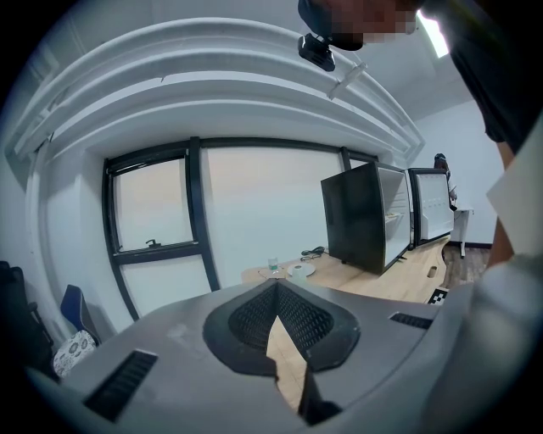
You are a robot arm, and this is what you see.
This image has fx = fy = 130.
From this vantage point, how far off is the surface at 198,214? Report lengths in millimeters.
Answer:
About 880 mm from the camera.
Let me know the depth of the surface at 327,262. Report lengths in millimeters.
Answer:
I'd estimate 695 mm.
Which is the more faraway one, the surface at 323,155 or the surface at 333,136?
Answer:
the surface at 323,155
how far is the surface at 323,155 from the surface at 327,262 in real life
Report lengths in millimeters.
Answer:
Just about 1200 mm.
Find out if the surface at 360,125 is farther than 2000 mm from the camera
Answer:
nope
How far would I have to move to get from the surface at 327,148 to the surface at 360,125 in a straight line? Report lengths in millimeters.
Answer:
Close to 519 mm.
